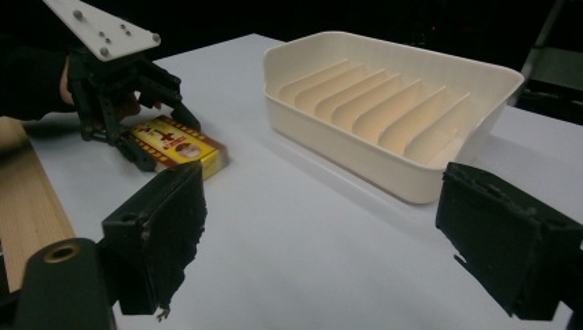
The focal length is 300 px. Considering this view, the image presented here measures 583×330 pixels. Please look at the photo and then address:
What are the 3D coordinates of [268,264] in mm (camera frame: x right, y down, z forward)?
(-17, 76, 228)

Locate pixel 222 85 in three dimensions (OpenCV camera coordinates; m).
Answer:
(-0.114, -0.130, 0.493)

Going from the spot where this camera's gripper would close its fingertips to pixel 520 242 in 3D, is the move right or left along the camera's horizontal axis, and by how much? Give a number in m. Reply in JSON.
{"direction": "right", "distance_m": 0.041}

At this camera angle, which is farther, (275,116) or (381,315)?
(275,116)

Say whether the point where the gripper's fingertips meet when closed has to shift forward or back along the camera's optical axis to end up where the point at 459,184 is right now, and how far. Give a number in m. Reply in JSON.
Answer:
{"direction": "back", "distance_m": 0.030}

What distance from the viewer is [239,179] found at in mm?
306

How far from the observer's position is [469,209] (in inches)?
3.13

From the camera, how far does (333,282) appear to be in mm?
214

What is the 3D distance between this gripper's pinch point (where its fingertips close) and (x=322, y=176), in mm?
195

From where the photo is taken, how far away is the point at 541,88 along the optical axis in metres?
1.712

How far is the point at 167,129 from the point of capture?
0.341 m

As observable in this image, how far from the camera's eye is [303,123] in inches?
12.47

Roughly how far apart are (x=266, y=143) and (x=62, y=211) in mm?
211

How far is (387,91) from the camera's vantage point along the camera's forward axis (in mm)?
336

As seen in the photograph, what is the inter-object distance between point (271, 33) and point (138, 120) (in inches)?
53.55

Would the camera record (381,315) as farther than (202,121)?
No

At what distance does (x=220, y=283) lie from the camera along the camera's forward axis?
0.708 feet

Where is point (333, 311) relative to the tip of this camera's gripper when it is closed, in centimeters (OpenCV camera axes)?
(1.9, 9.1, 8.6)

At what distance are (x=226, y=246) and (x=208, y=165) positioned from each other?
0.093m

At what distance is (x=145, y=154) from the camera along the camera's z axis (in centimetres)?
30.0

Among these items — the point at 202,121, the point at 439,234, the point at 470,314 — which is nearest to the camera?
the point at 470,314

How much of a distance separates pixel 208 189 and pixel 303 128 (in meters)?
0.117

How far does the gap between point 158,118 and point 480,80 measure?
0.357 m

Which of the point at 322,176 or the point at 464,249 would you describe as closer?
the point at 464,249

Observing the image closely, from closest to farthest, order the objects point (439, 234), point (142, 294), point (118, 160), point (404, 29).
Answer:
point (142, 294)
point (439, 234)
point (118, 160)
point (404, 29)

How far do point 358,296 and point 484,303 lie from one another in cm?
8.4

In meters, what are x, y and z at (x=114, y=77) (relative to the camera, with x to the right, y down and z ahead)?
(-0.180, -0.089, 0.303)
